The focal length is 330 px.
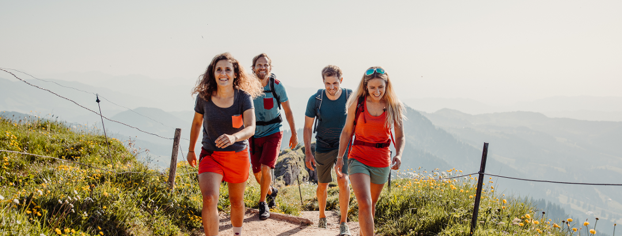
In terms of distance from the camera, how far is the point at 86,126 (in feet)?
27.0

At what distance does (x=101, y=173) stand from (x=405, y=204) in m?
4.40

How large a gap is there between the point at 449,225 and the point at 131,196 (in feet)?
12.9

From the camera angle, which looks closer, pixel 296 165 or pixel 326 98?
pixel 326 98

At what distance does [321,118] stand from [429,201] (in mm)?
2169

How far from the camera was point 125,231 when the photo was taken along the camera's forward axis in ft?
11.4

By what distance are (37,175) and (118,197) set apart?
1527 mm

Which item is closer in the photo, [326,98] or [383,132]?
[383,132]

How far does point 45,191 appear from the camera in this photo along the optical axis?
11.0ft

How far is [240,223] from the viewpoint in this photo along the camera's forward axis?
11.3 ft

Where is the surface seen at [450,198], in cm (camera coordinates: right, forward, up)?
(211, 495, -123)

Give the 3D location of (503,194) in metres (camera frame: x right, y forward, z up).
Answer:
(3.21, 5.45, -1.27)

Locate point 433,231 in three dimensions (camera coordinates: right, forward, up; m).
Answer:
(1.58, 4.21, -1.46)

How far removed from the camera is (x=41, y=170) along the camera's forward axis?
447 cm

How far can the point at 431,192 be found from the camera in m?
5.21

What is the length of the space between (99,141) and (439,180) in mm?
6854

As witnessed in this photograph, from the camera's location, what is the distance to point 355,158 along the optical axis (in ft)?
11.6

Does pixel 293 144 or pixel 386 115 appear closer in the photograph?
pixel 386 115

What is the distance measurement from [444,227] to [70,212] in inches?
166

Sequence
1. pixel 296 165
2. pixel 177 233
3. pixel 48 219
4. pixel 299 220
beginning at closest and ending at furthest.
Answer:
pixel 48 219 → pixel 177 233 → pixel 299 220 → pixel 296 165

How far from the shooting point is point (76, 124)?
845 cm

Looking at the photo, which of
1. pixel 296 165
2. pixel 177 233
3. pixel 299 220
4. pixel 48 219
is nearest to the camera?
pixel 48 219

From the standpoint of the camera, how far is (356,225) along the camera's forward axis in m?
5.66
